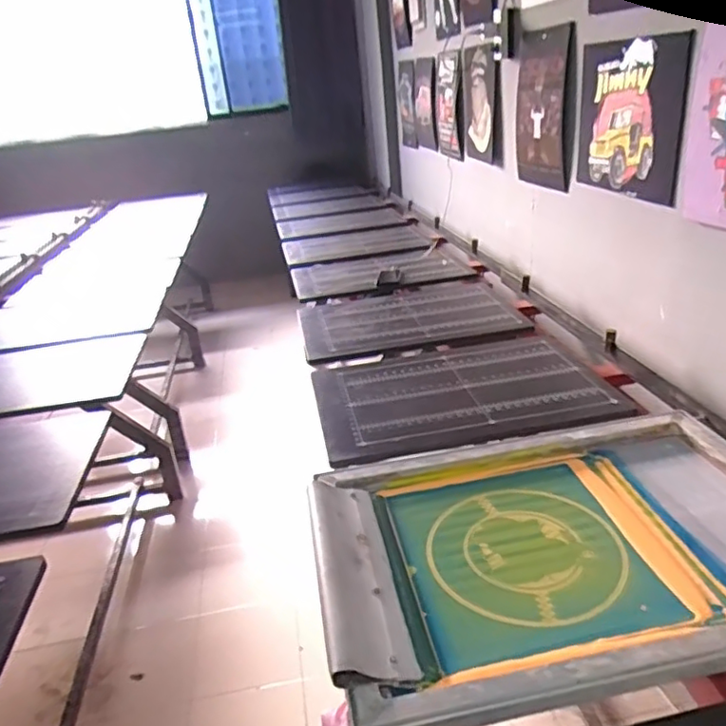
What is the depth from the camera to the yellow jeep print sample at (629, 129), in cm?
133.2
